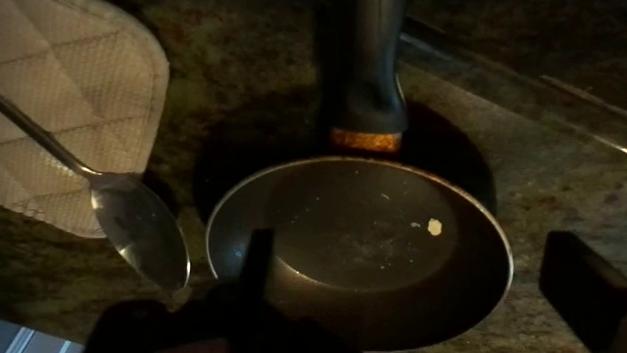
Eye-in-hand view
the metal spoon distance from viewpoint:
35.2 centimetres.
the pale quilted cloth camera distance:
27.9 centimetres.
